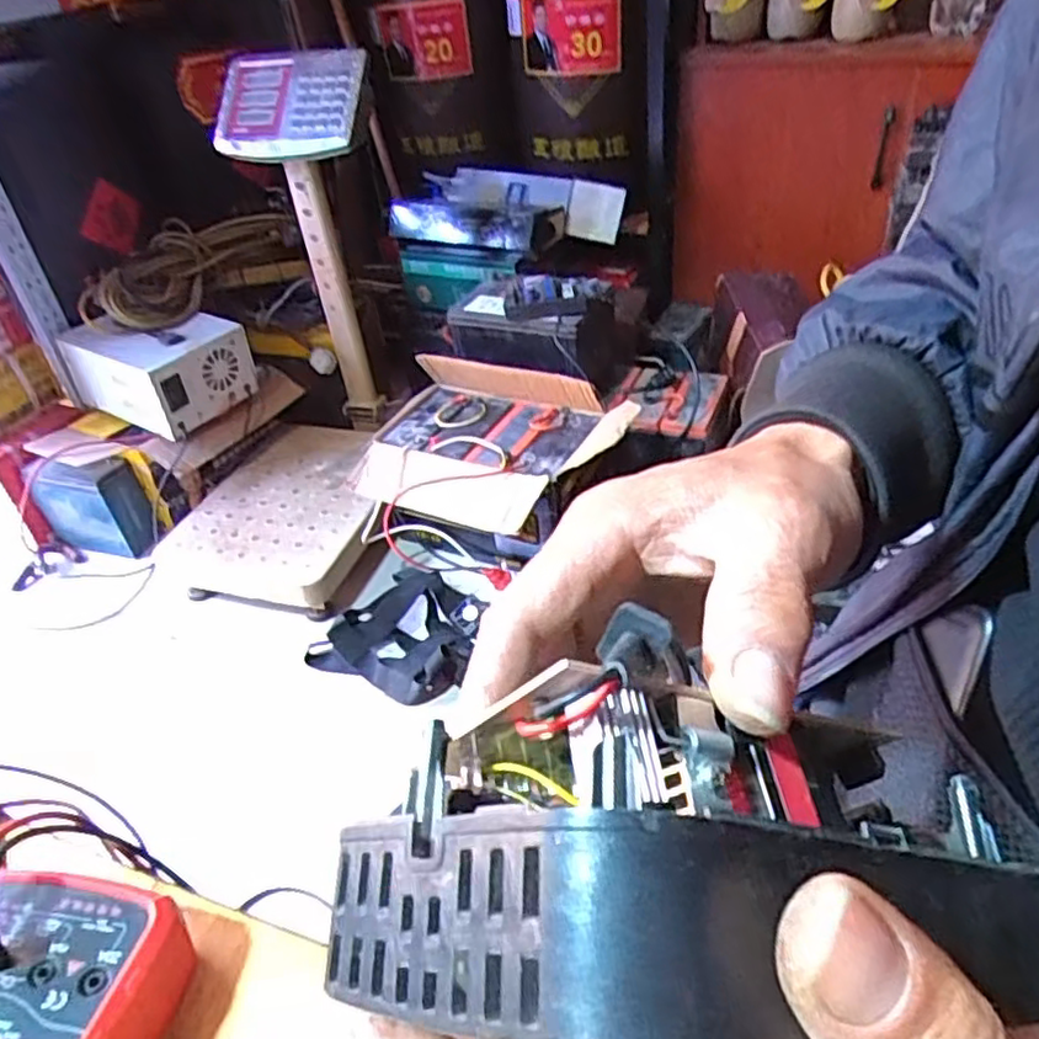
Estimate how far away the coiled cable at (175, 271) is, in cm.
136.4
